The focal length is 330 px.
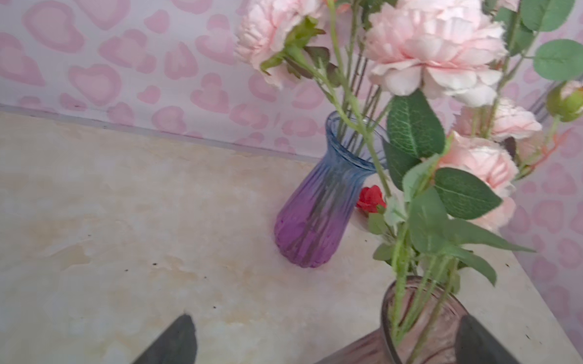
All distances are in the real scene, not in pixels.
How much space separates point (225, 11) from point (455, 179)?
1.460ft

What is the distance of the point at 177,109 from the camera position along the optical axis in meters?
0.606

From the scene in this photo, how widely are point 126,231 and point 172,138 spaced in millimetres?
195

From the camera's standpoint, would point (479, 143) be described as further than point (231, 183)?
No

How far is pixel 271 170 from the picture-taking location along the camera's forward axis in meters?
0.642

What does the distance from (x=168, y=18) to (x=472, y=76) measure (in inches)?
18.70

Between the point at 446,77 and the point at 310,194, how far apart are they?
1.075ft

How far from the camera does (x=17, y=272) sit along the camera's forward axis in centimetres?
40.1

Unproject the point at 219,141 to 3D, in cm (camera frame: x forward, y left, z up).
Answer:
(66.8, 14.0, 7.9)

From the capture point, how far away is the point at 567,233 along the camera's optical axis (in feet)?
2.253

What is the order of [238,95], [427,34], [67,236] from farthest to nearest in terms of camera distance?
1. [238,95]
2. [67,236]
3. [427,34]

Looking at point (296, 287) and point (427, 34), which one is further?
point (296, 287)

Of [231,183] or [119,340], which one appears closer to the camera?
[119,340]

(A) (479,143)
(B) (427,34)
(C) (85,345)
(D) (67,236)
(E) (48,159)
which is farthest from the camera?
(E) (48,159)

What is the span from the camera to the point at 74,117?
1.910 feet

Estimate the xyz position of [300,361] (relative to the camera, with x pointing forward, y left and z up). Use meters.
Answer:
(0.439, -0.014, -0.208)

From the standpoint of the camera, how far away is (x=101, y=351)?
382 mm

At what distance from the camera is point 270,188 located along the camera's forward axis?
0.609 metres

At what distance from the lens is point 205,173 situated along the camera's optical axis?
1.904ft

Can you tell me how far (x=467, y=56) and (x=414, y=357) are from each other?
25.4 cm

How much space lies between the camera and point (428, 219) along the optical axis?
0.204 meters

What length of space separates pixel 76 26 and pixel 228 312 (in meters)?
0.433

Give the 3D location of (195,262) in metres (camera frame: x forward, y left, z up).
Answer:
(0.475, 0.128, -0.099)
